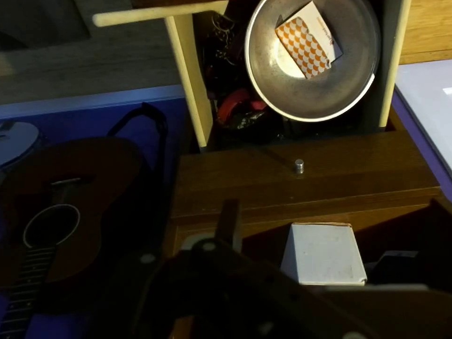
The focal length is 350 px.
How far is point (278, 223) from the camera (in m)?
0.450
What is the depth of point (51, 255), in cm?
72.9
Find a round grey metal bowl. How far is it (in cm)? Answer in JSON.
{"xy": [351, 70], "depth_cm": 53.0}
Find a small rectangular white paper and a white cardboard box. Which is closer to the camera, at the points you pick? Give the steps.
Small rectangular white paper: at (322, 28), depth ≈ 52.5 cm
White cardboard box: at (328, 254), depth ≈ 41.9 cm
Depths: 41.9 < 52.5
Answer: white cardboard box
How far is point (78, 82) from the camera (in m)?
1.465
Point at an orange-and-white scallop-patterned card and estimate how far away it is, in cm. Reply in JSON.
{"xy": [302, 49], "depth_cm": 53.0}
